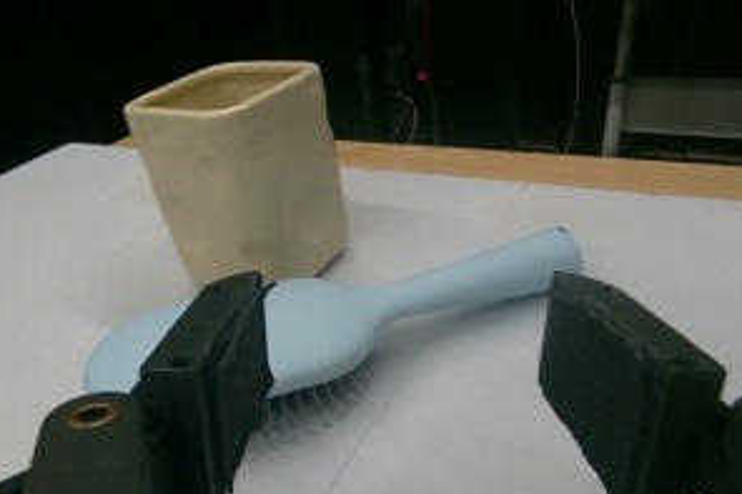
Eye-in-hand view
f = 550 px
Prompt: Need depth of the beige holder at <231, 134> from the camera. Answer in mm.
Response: Its depth is about 237 mm.

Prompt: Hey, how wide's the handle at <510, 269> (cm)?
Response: It's about 2.3 cm across.

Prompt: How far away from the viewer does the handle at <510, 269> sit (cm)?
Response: Depth: 25.2 cm.

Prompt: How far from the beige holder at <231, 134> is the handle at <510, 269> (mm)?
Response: ~139 mm

